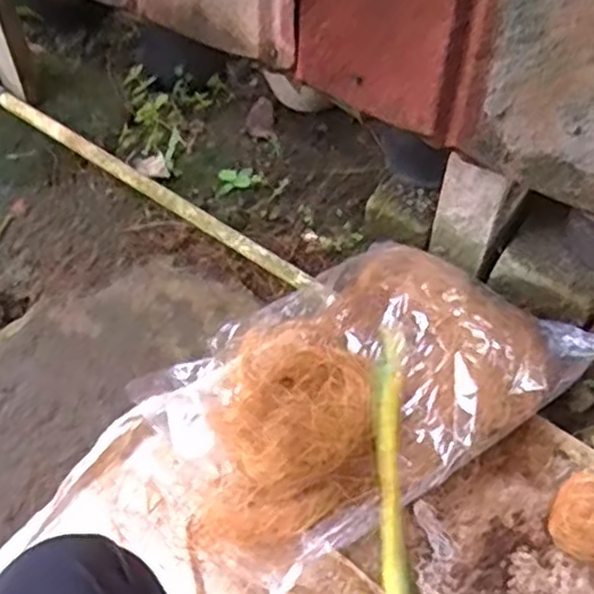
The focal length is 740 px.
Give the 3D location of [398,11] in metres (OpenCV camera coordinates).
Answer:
(0.101, -0.283, 0.752)

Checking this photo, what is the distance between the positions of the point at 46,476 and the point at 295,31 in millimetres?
554

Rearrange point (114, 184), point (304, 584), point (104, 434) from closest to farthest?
1. point (304, 584)
2. point (104, 434)
3. point (114, 184)

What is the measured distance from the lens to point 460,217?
0.918 metres

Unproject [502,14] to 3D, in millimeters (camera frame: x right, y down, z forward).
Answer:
(178, -244, 655)

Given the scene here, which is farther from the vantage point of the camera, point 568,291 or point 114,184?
point 114,184

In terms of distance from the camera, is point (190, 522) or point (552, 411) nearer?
point (190, 522)

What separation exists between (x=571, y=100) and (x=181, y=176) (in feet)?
2.040

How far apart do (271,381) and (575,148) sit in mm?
355

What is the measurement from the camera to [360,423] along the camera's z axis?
28.34 inches

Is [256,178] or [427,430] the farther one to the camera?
[256,178]

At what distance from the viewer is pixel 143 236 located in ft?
3.471

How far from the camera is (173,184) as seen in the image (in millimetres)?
1111

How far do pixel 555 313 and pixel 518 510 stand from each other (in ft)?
0.838

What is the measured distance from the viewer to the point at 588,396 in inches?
34.46

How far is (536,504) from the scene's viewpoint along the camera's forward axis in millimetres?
789

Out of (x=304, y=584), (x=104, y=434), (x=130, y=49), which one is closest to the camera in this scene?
(x=304, y=584)

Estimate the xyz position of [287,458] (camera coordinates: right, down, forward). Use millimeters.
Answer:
(-9, 148, 675)

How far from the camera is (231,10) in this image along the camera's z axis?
86.6 centimetres

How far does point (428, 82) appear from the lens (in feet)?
2.452

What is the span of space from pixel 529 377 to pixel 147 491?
42.0 cm

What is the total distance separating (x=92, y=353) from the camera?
91.6cm

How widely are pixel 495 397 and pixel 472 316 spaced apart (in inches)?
3.69
